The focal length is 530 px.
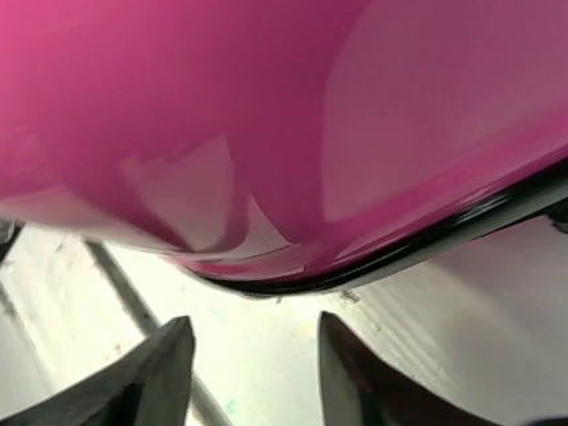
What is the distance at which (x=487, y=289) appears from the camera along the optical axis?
0.211 meters

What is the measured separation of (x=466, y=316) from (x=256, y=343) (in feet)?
0.351

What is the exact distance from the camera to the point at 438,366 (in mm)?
213

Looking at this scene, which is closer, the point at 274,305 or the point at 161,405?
the point at 161,405

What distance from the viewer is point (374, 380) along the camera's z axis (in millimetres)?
90

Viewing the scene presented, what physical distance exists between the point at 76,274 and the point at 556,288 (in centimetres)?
30.0

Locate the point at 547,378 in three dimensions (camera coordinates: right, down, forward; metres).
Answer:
(0.100, 0.063, 0.191)

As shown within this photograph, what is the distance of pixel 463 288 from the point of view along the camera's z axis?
0.710 feet

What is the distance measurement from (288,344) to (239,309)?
0.119 ft

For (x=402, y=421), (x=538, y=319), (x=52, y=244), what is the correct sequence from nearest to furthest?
(x=402, y=421)
(x=538, y=319)
(x=52, y=244)

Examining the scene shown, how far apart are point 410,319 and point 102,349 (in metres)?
0.206

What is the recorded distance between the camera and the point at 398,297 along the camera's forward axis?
230 millimetres

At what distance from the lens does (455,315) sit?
0.706 feet

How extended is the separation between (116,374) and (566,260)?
0.575 ft

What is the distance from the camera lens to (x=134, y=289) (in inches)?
12.82

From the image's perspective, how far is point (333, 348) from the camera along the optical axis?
110 mm

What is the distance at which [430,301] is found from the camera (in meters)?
0.222

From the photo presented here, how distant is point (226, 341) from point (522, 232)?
0.513ft

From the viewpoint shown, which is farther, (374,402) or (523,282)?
(523,282)

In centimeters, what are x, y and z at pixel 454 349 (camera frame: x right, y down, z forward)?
(7.1, 5.7, 21.2)

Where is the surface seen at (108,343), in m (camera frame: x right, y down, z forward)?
(-0.114, 0.085, 0.326)

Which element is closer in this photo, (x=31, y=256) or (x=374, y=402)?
(x=374, y=402)

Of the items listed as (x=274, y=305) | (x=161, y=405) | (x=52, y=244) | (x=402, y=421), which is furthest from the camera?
(x=52, y=244)
